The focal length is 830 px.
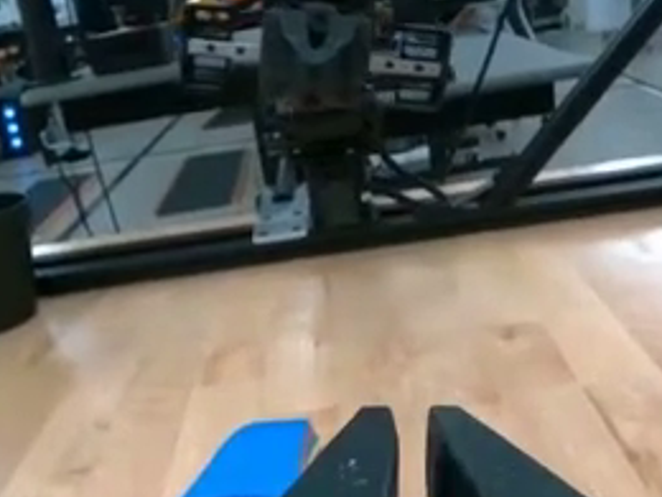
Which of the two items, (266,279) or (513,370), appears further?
(266,279)

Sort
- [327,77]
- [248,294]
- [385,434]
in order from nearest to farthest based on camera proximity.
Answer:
1. [385,434]
2. [327,77]
3. [248,294]

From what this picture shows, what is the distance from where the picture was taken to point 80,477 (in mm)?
457

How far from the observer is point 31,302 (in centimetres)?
72.2

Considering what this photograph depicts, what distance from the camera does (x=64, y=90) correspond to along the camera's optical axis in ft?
3.785

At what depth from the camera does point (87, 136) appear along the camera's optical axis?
1.261 meters

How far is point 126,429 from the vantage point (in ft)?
1.646

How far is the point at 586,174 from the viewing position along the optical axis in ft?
2.626

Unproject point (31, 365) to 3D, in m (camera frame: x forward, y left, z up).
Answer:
(0.622, 0.227, -0.089)

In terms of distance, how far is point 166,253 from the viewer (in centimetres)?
78.5

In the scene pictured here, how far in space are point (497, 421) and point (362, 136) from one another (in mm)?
348

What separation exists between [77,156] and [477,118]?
0.592m

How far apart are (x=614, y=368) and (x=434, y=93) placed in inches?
9.09

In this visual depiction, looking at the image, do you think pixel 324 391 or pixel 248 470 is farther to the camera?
pixel 324 391

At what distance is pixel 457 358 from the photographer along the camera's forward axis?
528 mm

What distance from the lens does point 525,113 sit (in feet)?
3.826

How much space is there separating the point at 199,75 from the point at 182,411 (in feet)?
0.747

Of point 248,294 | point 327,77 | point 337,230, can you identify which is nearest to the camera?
point 327,77

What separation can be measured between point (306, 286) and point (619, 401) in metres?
0.312

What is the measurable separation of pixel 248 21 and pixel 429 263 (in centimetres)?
25.1

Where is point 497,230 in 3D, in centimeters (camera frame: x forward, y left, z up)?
(75.5, -15.2, 1.5)

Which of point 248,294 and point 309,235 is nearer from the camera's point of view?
point 248,294

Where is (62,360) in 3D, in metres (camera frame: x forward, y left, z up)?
(0.624, 0.204, -0.086)
